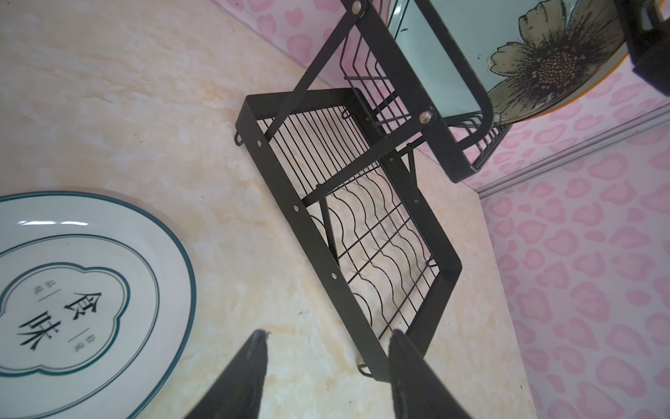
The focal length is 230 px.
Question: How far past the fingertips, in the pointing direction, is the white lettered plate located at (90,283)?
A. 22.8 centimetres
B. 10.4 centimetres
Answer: B. 10.4 centimetres

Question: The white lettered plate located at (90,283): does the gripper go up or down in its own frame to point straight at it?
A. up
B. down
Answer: B. down

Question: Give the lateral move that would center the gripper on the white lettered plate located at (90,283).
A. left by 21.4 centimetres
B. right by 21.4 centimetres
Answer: A. left by 21.4 centimetres

